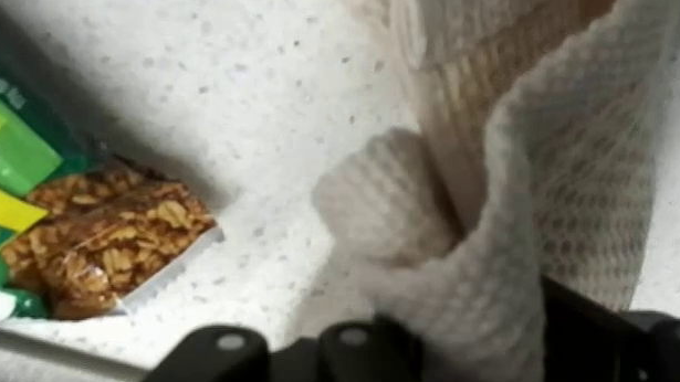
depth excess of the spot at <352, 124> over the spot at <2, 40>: 33 mm
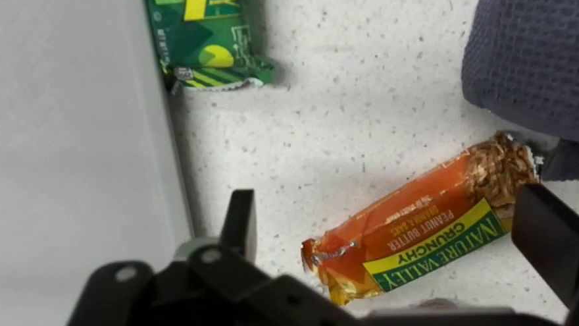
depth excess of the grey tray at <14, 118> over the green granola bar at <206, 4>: 45 mm
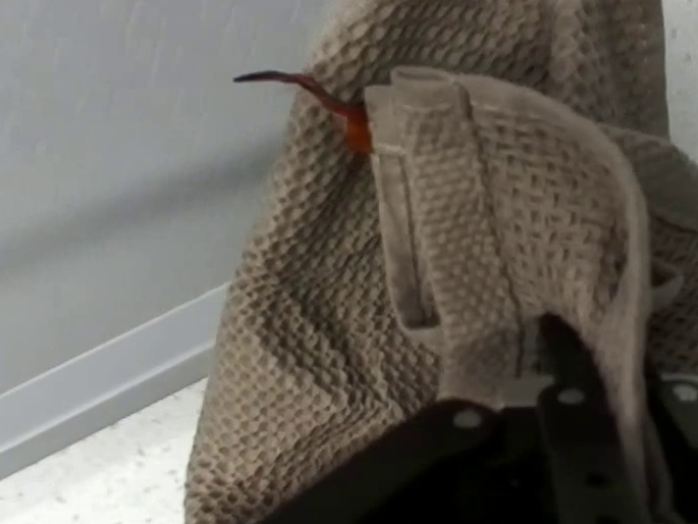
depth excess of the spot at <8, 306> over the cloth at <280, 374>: 80 mm
